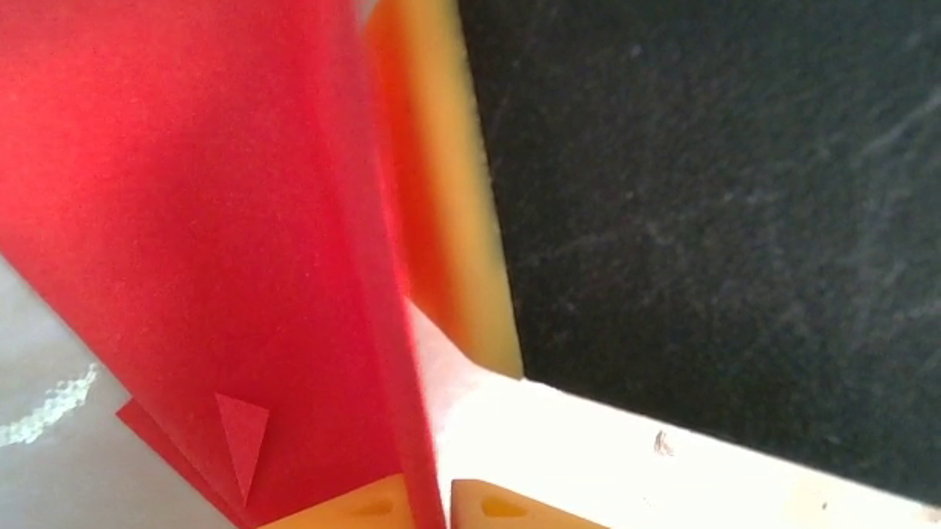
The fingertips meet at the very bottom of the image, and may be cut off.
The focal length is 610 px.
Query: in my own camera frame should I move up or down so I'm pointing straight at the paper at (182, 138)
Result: up
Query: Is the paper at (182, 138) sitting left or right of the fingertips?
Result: left
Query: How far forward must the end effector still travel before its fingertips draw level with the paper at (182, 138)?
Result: approximately 2.0 centimeters
